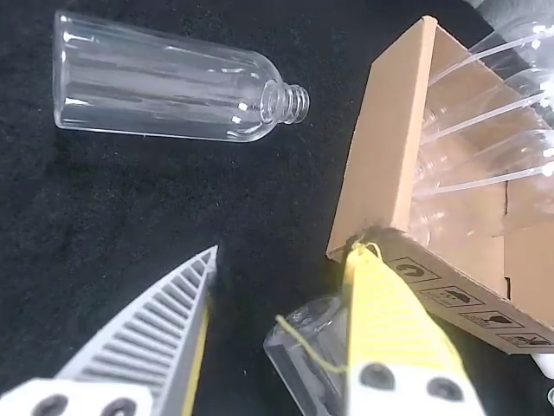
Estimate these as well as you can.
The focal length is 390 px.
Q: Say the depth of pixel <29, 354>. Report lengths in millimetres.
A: Estimated at 134 mm.
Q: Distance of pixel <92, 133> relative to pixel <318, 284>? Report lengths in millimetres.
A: Roughly 126 mm in a straight line.
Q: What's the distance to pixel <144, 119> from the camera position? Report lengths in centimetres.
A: Looks like 15.6 cm.
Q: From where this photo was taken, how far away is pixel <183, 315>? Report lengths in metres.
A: Maybe 0.102 m.
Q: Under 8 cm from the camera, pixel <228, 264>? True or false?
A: false
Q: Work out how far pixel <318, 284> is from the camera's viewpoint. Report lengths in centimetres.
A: It's 19.8 cm away.
